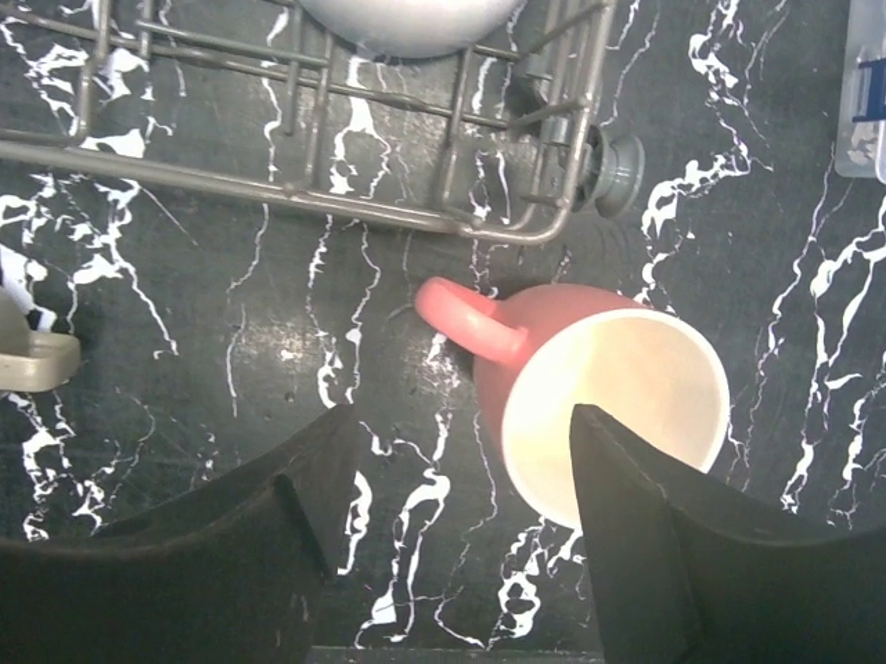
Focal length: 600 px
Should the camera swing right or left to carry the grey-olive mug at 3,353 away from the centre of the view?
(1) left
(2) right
2
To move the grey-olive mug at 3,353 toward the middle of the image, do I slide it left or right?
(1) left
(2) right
2
